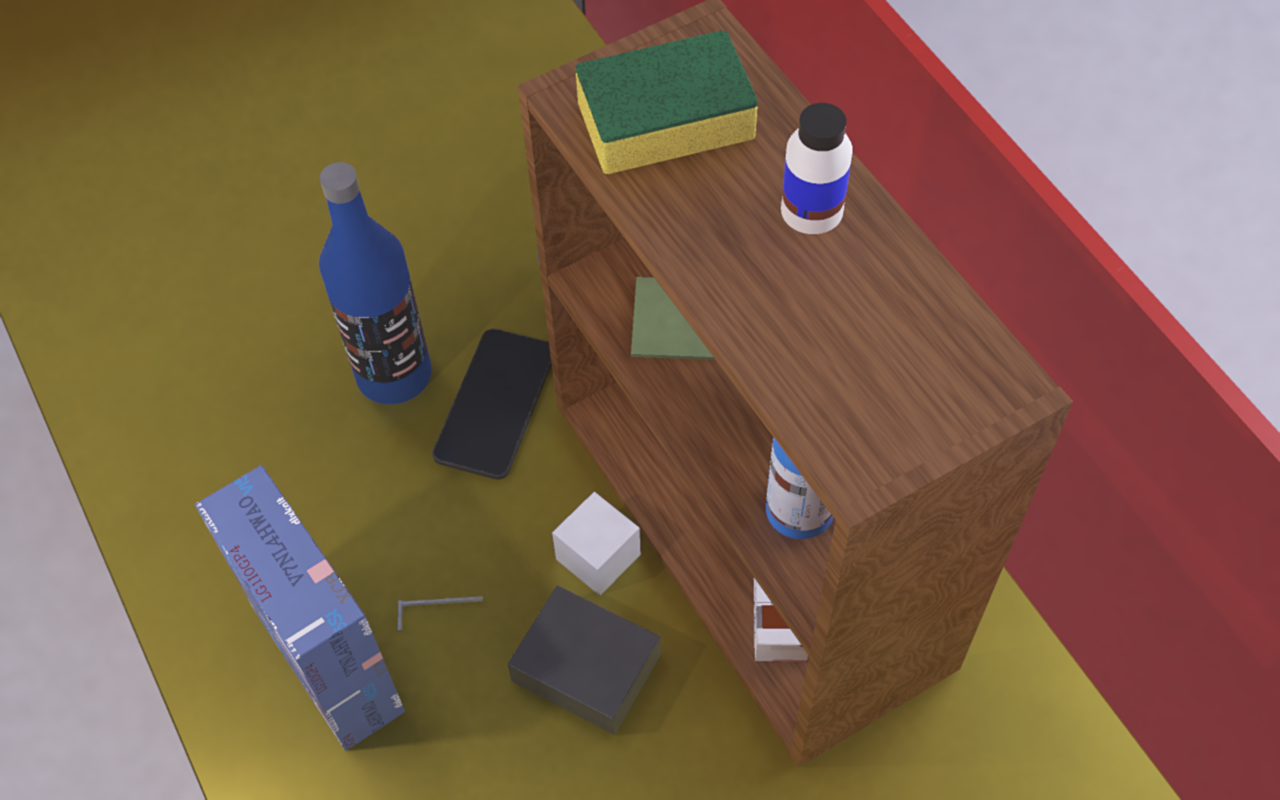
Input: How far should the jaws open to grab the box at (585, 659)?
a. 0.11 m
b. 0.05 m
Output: a.
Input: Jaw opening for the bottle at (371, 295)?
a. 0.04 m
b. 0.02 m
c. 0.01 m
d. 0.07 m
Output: d.
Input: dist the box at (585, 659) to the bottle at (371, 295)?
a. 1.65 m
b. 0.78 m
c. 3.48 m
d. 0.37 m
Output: d.
